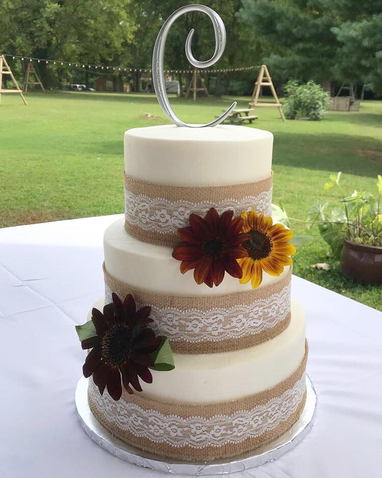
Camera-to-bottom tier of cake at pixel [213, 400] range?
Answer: Relative to the camera, the bottom tier of cake at pixel [213, 400] sits at a depth of 35 inches.
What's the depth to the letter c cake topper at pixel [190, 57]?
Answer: In this image, the depth of the letter c cake topper at pixel [190, 57] is roughly 38 inches.
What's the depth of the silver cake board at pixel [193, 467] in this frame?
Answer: The range from the camera to the silver cake board at pixel [193, 467] is 36 inches.
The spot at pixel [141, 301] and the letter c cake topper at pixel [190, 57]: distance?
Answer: distance from the spot at pixel [141, 301] to the letter c cake topper at pixel [190, 57] is roughly 12 inches
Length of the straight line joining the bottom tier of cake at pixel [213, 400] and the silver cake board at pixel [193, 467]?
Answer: The estimated distance from the silver cake board at pixel [193, 467] to the bottom tier of cake at pixel [213, 400] is 3 inches.
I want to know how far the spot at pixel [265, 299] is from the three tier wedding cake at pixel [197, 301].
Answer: As the crow flies, the spot at pixel [265, 299] to the three tier wedding cake at pixel [197, 301] is 3 inches.
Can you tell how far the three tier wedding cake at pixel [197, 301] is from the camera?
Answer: The three tier wedding cake at pixel [197, 301] appears at a camera distance of 35 inches.
